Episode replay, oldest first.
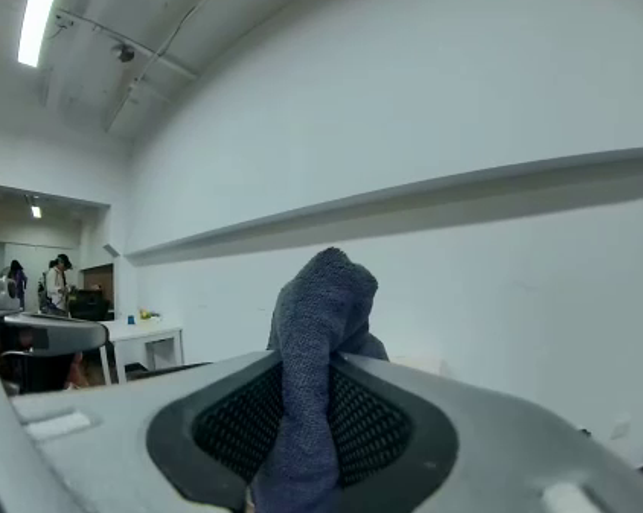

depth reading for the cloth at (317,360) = 96 millimeters
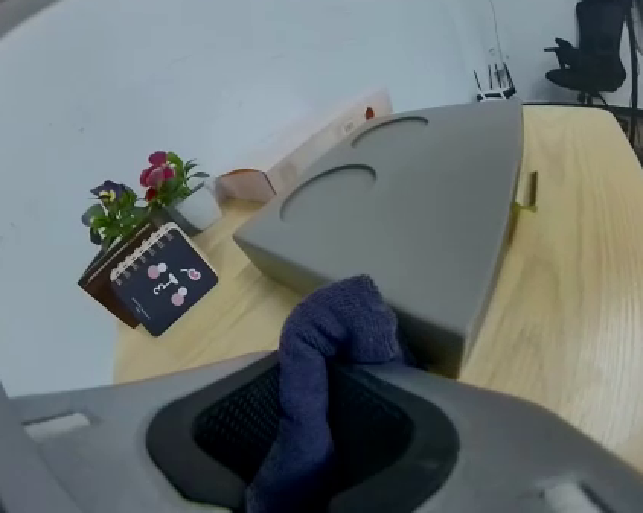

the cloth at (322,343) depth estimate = 97 millimeters
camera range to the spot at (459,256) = 84 millimeters
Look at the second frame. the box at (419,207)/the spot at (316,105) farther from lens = the spot at (316,105)
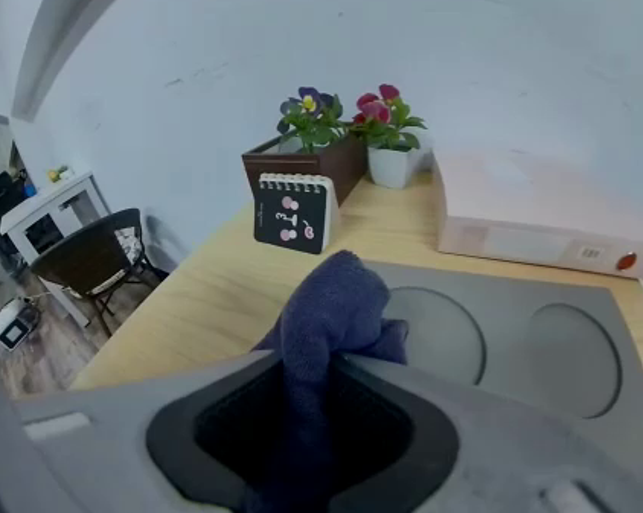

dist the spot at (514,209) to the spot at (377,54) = 327 millimeters
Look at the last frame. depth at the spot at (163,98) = 478 millimeters
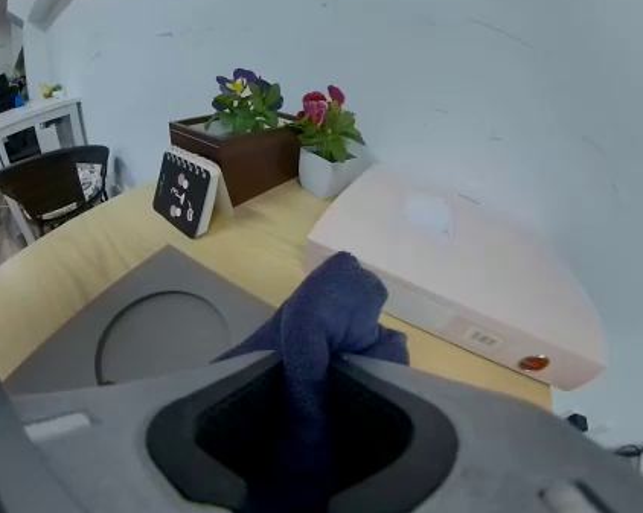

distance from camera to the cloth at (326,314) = 101 millimeters
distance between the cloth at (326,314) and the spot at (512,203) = 374 millimeters
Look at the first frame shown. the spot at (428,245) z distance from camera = 891 millimeters
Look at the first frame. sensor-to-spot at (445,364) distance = 848 millimeters
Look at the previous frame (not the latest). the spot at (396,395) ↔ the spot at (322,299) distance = 51 millimeters
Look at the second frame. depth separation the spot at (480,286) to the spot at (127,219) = 168 millimeters
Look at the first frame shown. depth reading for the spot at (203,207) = 1392 millimeters
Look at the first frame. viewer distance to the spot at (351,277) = 105 millimeters
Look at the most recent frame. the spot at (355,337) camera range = 107 millimeters
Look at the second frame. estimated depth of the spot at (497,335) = 97 millimeters
